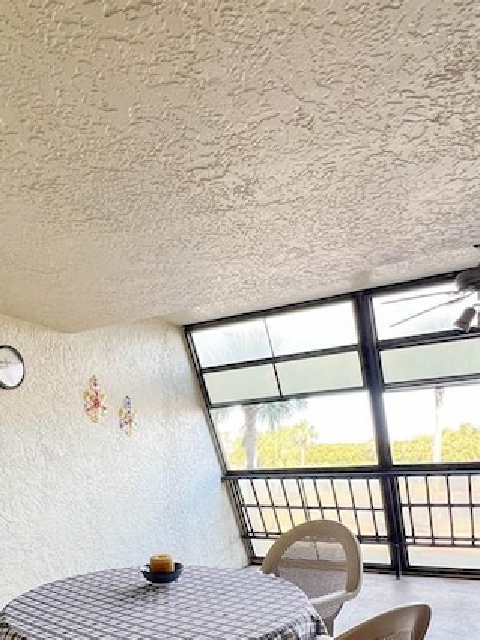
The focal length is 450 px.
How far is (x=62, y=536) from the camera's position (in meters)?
2.52

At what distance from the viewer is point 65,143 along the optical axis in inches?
55.7

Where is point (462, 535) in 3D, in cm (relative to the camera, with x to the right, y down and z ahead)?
(198, 199, 407)

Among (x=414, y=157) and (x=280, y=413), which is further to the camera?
(x=280, y=413)

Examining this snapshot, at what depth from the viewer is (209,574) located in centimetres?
176

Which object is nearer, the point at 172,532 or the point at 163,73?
the point at 163,73

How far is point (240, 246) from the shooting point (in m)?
2.36

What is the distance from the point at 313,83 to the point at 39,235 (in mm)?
1100

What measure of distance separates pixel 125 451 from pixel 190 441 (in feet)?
3.17

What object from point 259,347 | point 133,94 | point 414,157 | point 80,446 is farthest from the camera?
point 259,347

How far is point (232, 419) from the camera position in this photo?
183 inches

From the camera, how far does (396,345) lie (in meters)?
4.11

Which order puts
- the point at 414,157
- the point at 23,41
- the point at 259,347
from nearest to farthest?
1. the point at 23,41
2. the point at 414,157
3. the point at 259,347

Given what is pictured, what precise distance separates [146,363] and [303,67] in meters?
2.86

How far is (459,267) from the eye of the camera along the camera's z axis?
3.96 m

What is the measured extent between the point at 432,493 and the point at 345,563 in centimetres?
252

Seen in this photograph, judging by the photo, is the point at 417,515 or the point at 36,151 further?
the point at 417,515

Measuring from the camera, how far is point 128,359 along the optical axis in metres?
3.66

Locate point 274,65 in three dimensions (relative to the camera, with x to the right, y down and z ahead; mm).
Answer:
(55, -565, 1332)

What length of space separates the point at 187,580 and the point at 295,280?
203cm

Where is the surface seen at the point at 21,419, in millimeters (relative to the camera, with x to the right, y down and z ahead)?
(-1337, 604, 2516)

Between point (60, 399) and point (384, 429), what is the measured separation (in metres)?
2.80

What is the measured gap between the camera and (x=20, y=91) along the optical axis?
4.00 ft
